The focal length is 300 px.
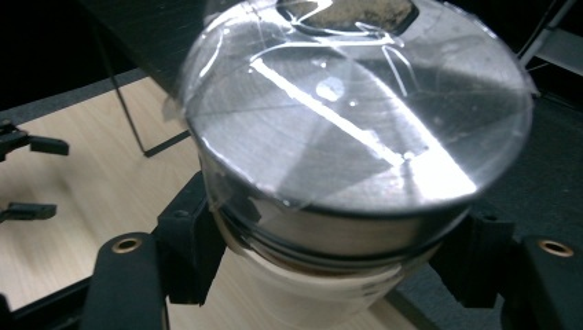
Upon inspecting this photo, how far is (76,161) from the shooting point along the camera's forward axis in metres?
0.47

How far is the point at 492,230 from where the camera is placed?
69 millimetres

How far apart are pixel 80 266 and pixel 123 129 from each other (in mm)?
246

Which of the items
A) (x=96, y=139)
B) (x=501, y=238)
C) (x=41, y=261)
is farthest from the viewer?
(x=96, y=139)

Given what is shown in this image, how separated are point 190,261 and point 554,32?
6.750ft

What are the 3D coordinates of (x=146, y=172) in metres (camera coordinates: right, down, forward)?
(-0.228, 0.012, 0.469)

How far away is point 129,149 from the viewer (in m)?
0.50

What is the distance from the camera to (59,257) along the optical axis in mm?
372

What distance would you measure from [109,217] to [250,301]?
23.1 cm

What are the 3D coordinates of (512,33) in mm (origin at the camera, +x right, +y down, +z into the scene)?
(1256, -746, 1685)

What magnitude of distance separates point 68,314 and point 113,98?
2.015ft

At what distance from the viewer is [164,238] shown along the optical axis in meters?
0.07

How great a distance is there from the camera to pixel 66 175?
1.483ft

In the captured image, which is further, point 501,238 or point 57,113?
point 57,113

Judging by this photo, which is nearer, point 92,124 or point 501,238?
point 501,238

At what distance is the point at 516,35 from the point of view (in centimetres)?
166.7

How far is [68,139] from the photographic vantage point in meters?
0.50
